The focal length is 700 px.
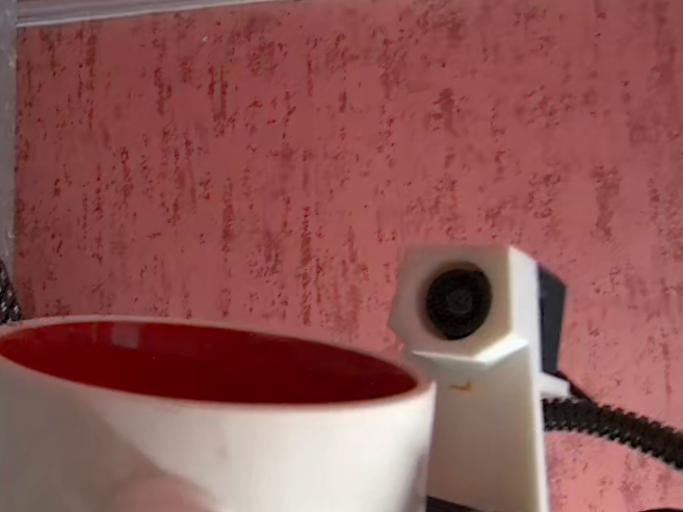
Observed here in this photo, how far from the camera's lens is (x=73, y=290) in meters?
0.72

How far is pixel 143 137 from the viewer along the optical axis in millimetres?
751

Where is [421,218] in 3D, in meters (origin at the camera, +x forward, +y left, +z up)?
(0.775, -0.070, 0.034)

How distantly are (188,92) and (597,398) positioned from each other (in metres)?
0.49

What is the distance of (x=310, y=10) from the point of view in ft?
2.59

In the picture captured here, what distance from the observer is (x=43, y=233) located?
2.371 ft

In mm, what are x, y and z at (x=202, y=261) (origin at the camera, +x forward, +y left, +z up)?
(741, 149, -4)

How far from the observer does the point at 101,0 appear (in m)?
0.74

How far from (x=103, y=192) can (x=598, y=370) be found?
1.700 feet

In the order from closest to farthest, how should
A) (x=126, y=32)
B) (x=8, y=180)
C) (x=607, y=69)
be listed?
(x=8, y=180) → (x=126, y=32) → (x=607, y=69)

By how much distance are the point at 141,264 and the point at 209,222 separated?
0.08 m

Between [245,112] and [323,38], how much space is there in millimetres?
107

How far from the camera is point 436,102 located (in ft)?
2.60

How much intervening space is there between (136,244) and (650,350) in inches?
19.91

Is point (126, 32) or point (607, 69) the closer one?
point (126, 32)

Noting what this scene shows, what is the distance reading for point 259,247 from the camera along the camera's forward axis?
2.461 ft

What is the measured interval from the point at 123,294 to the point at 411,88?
35.7 centimetres

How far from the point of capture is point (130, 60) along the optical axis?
760 millimetres

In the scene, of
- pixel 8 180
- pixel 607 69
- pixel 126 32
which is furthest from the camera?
pixel 607 69

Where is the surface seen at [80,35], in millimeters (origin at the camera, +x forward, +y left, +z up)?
(757, 289, 233)

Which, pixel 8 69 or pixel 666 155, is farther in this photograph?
pixel 666 155

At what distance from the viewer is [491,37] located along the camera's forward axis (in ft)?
2.65

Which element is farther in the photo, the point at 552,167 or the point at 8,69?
the point at 552,167
